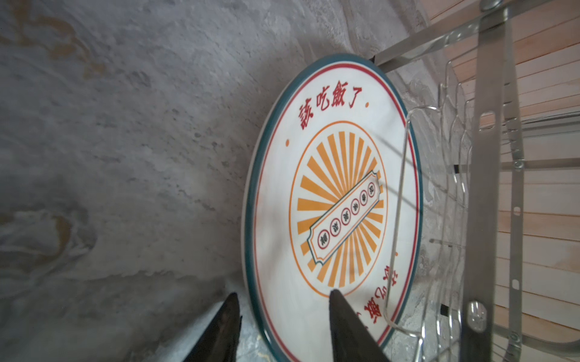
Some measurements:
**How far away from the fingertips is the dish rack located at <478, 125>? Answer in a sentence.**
The gap from the gripper tips to the dish rack located at <478, 125> is around 13.8cm.

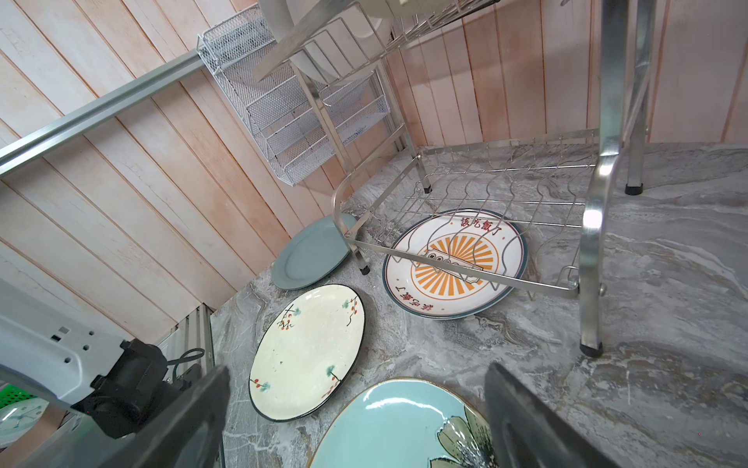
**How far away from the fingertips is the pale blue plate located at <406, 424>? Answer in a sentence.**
The gap from the gripper tips to the pale blue plate located at <406, 424> is around 22.3cm.

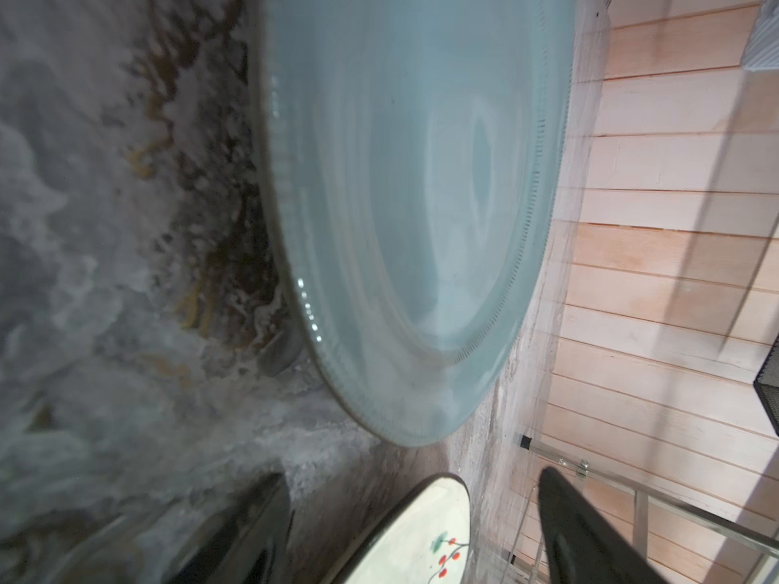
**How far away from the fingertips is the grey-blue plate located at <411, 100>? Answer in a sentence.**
The gap from the gripper tips to the grey-blue plate located at <411, 100> is around 10.1cm.

